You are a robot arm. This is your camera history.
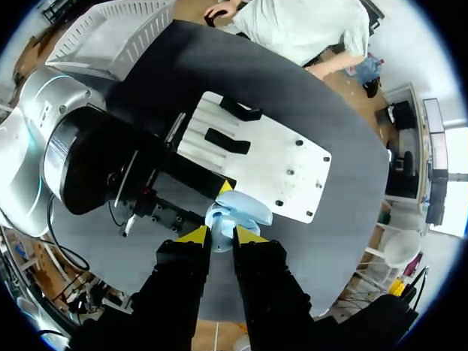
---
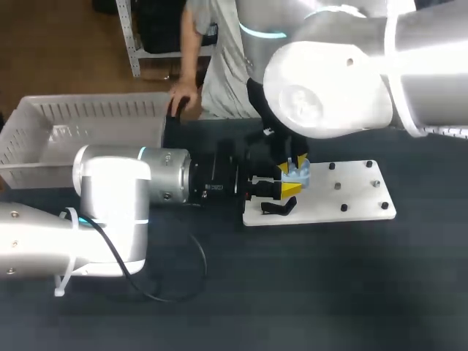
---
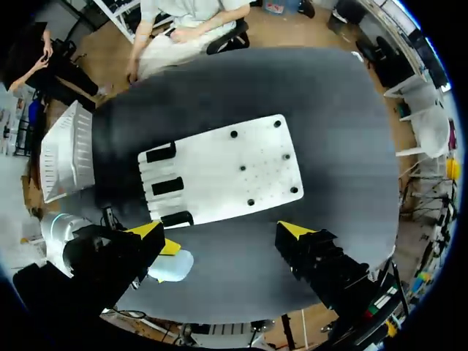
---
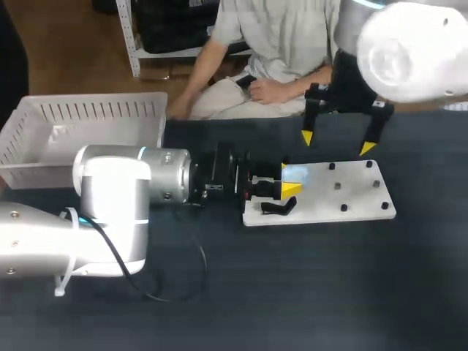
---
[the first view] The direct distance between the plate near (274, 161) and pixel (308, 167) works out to 8.0 centimetres.
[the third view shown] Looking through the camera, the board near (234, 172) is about 26.7 centimetres away.
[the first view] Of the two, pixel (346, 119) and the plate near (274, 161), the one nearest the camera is the plate near (274, 161).
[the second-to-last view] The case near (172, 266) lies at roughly 13.3 centimetres from the camera.
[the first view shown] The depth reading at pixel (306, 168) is 29.5 centimetres.
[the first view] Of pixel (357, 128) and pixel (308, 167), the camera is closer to pixel (308, 167).
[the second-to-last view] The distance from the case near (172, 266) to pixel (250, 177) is 18.7 centimetres.
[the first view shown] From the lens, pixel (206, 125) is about 25.4 centimetres away.
